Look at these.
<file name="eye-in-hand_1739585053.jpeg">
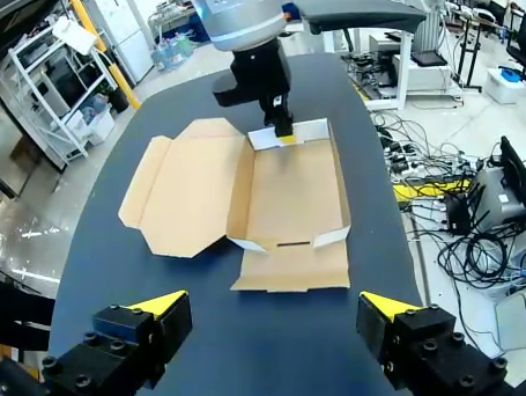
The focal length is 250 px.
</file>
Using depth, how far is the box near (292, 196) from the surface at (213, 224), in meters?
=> 0.123
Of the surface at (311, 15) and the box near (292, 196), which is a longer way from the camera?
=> surface at (311, 15)
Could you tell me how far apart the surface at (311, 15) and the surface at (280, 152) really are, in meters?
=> 1.050
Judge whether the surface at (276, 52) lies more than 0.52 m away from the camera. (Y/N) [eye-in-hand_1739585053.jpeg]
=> N
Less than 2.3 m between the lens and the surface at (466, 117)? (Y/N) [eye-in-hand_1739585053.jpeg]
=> Y
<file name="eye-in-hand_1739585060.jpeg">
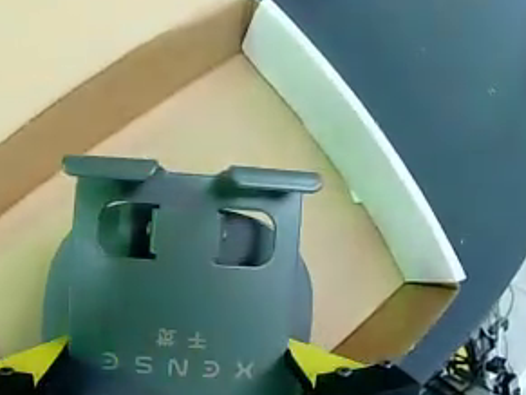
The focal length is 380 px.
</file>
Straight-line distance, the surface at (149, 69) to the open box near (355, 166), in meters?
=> 0.091
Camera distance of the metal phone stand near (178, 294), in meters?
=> 0.085
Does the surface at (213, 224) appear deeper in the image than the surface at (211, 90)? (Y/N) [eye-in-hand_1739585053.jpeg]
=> N
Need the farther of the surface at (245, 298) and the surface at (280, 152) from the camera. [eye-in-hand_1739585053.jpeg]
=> surface at (280, 152)
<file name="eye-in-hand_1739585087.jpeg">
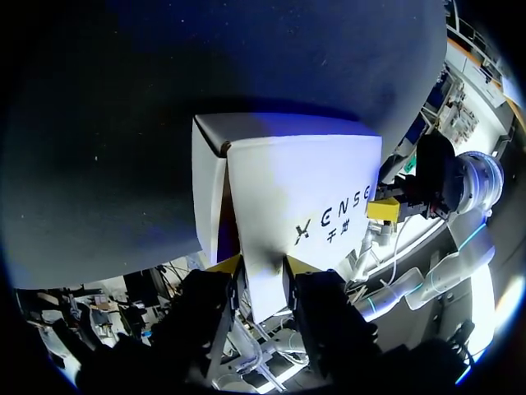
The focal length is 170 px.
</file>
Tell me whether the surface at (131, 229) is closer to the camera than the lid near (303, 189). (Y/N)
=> N
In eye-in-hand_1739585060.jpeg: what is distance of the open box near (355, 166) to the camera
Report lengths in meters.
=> 0.158
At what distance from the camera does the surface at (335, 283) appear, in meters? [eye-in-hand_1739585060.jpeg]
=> 0.167
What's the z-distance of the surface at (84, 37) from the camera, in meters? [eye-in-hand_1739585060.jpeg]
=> 0.108
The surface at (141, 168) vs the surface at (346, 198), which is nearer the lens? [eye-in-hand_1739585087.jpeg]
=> surface at (141, 168)
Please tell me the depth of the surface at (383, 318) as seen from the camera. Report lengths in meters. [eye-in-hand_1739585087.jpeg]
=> 2.619
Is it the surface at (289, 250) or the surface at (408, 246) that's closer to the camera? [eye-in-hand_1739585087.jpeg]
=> surface at (289, 250)
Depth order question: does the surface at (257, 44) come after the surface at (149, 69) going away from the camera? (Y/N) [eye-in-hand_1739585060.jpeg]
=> Y
